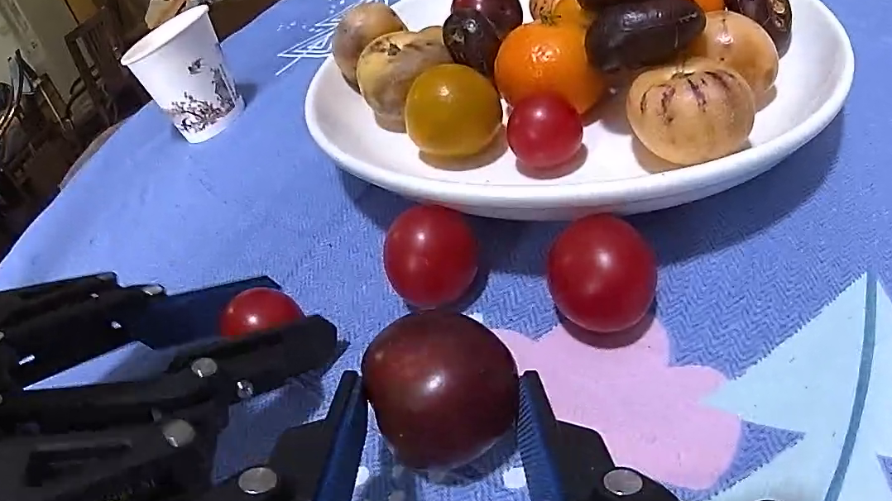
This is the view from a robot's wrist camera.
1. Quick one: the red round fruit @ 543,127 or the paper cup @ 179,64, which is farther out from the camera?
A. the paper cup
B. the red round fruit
A. the paper cup
